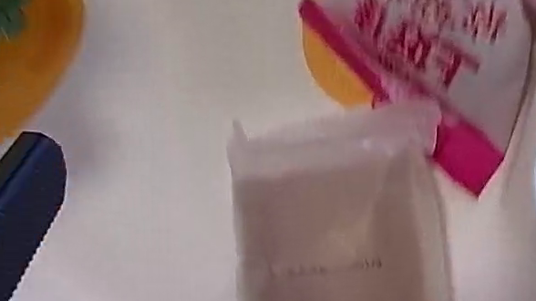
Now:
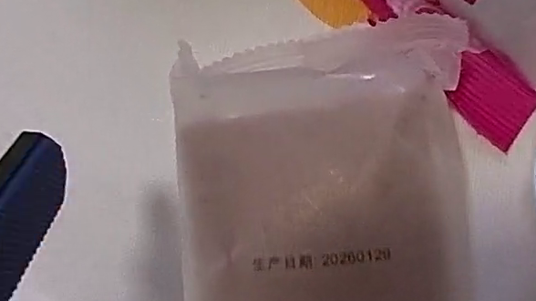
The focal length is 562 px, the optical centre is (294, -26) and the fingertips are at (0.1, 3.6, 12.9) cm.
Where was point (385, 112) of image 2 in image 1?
[380, 169]
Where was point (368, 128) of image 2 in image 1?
[369, 179]
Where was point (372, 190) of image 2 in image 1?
[371, 222]
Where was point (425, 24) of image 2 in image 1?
[410, 105]
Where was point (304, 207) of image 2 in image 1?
[324, 235]
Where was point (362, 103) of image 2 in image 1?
[365, 162]
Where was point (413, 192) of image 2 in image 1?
[400, 223]
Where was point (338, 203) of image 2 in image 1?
[348, 232]
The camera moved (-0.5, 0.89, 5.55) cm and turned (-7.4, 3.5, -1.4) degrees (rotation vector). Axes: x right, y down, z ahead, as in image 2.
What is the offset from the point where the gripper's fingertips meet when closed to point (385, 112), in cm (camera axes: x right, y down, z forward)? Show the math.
In image 1: (380, 169)
Lens distortion: significant, but it mostly cancels in the depth
Corrected for the turn = (380, 169) rotated by (7.4, -3.5, 1.4) degrees = (339, 91)
Disparity in x = 339 - 385 = -46 px
Pixels from centre = 339 - 294 = 45 px
Depth = (focal length × move right - pixels from centre × move ahead) / disparity = (562 × (-0.5) - 45 × 5.55) / (-46) = (-281 - 249.75) / (-46) = -530.75 / (-46) = 11.5 cm
Right of the camera = (x - centre x) × depth / focal length = (385 - 294) × 11.5 / 562 = 1.9 cm
Down from the camera = (y - centre y) × depth / focal length = (112 - (-26)) × 11.5 / 562 = 2.8 cm
From the fingertips = (right, down, depth) - fingertips = (1.9, 2.8, 11.5) - (0.1, 3.6, 12.9) = (1.8, -0.8, -1.4) cm
Would the fingertips close on that exact spot? maybe
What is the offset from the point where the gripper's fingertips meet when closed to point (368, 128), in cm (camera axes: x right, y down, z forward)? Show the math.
In image 1: (369, 179)
Lens distortion: significant, but it mostly cancels in the depth
Corrected for the turn = (369, 179) rotated by (7.4, -3.5, 1.4) degrees = (328, 100)
Disparity in x = 328 - 368 = -40 px
Pixels from centre = 328 - 294 = 34 px
Depth = (focal length × move right - pixels from centre × move ahead) / disparity = (562 × (-0.5) - 34 × 5.55) / (-40) = (-281 - 188.7) / (-40) = -469.7 / (-40) = 11.7 cm
Right of the camera = (x - centre x) × depth / focal length = (368 - 294) × 11.7 / 562 = 1.5 cm
Down from the camera = (y - centre y) × depth / focal length = (128 - (-26)) × 11.7 / 562 = 3.2 cm
From the fingertips = (right, down, depth) - fingertips = (1.5, 3.2, 11.7) - (0.1, 3.6, 12.9) = (1.4, -0.4, -1.2) cm
Would the fingertips close on that exact spot? yes
